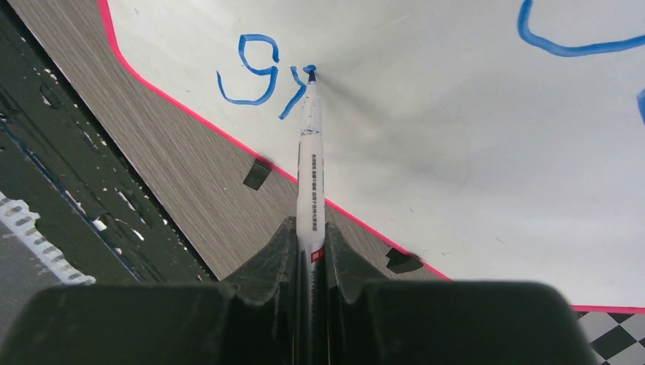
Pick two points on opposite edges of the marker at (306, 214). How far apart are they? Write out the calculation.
True span: about 1.0 cm
Opposite edges: (296, 215), (324, 214)
Apparent span = sqrt((324 - 296)^2 + (215 - 214)^2) = 28 px
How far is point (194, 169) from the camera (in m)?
0.274
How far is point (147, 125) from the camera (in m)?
0.259
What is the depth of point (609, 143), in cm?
11.7
